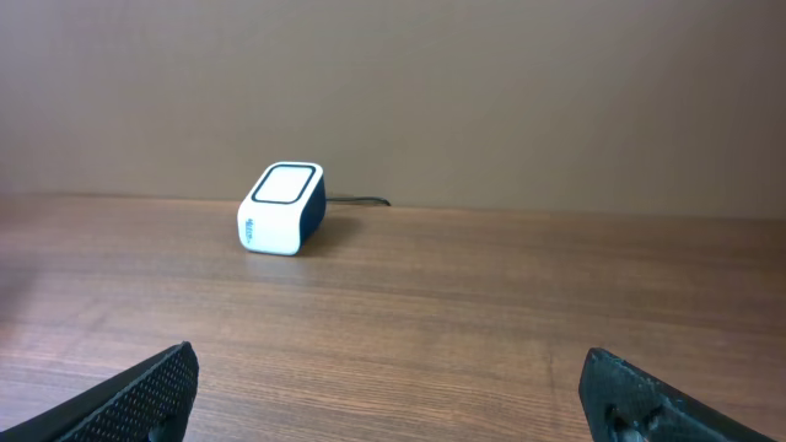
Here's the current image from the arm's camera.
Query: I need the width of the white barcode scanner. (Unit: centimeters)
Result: 11.2 cm
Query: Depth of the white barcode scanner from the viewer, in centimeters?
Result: 50.1 cm
